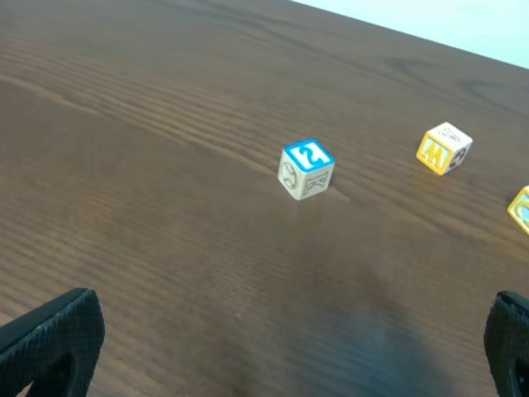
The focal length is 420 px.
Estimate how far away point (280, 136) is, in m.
0.37
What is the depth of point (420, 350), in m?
0.25
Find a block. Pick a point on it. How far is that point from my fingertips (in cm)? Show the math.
Where the fingertips would meet: pixel (287, 313), depth ~ 9.5 cm
Block: pixel (306, 164), depth ~ 30.3 cm
Ahead = object depth - fingertip depth = 30.3 - 9.5 = 20.8 cm
Right of the fingertips ~ 1.1 cm
Down from the fingertips ~ -3.4 cm
Total distance = sqrt(ahead**2 + right**2 + down**2) = sqrt(20.8**2 + 1.1**2 + (-3.4)**2) = 21.1 cm
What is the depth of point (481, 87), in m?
0.50
